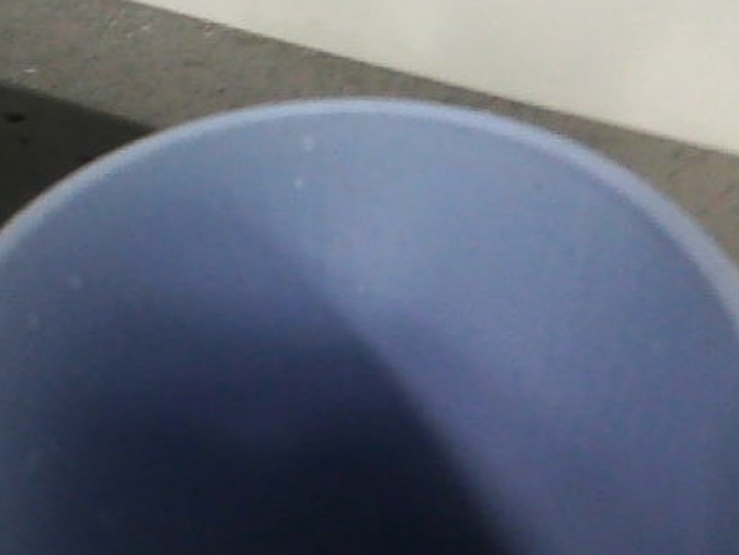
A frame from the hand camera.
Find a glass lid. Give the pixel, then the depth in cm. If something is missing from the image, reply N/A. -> N/A
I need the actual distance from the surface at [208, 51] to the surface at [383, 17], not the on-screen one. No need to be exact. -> 9 centimeters.
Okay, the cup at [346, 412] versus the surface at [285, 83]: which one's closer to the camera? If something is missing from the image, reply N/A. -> The cup at [346, 412].
